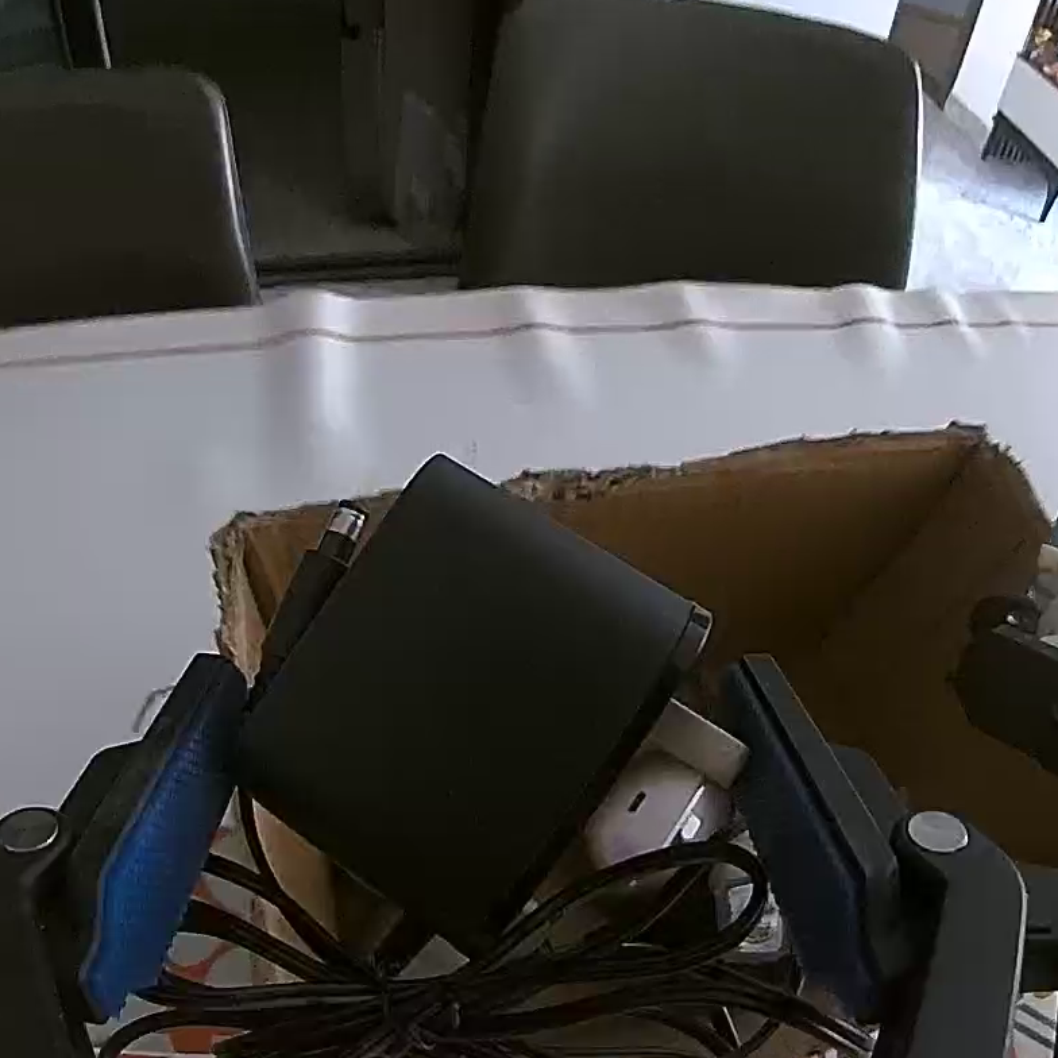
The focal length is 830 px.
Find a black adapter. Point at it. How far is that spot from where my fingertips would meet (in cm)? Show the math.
Where the fingertips would meet: pixel (479, 672), depth ≈ 13.1 cm
Black adapter: pixel (486, 668), depth ≈ 9.6 cm
Forward = object depth − fingertip depth = 9.6 − 13.1 = -3.5 cm
Right of the fingertips ≈ 0.1 cm
Down from the fingertips ≈ -1.0 cm
Distance = √(forward² + right² + down²) = √((-3.5)² + 0.1² + (-1.0)²) = 3.6 cm
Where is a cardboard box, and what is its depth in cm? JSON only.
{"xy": [845, 559], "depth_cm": 27.6}
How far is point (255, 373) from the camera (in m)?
0.437
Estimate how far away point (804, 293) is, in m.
0.505
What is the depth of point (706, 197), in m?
0.623
